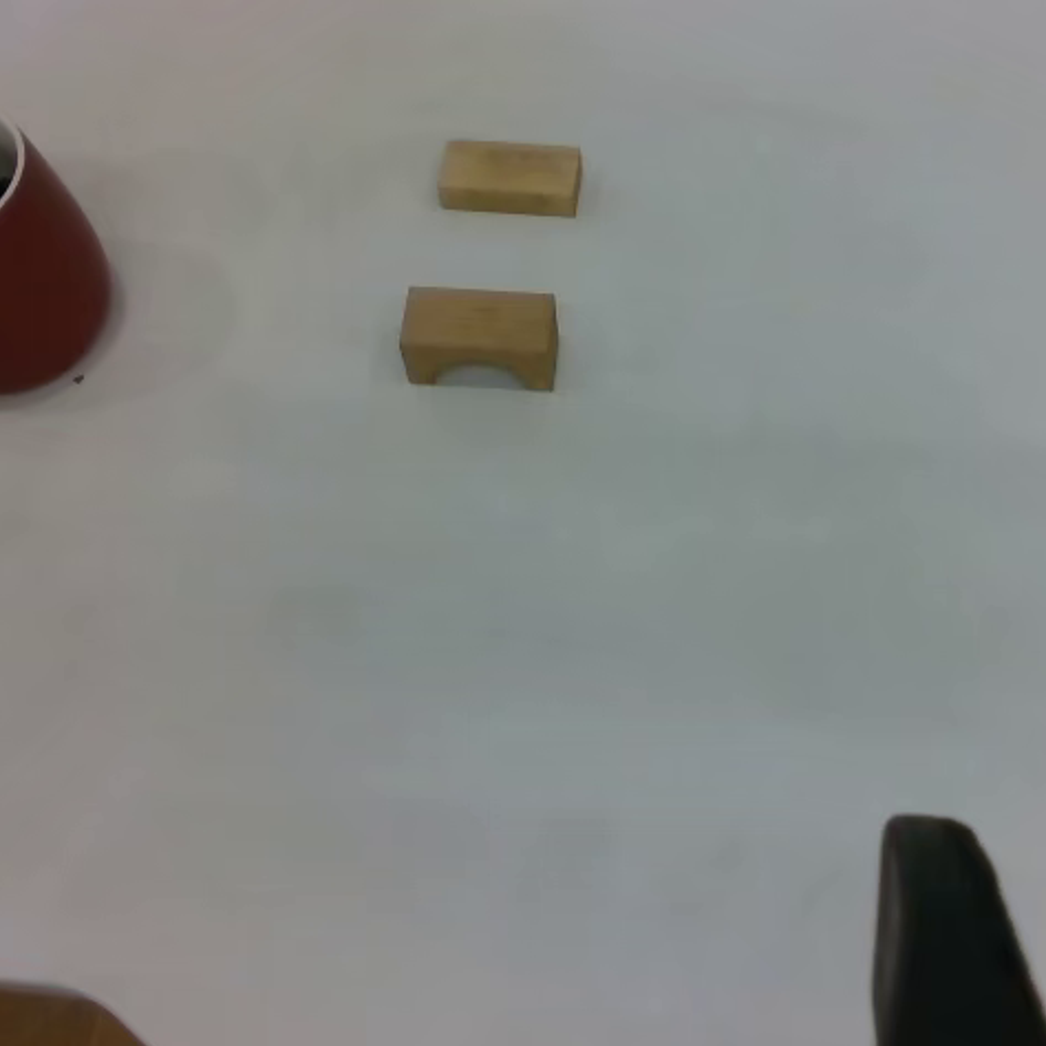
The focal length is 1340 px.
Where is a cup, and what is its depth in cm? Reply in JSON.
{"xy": [23, 259], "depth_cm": 51.8}
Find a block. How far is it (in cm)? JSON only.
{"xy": [488, 177], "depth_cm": 60.9}
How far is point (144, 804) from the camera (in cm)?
47.7
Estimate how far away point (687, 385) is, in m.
0.568
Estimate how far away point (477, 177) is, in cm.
60.9
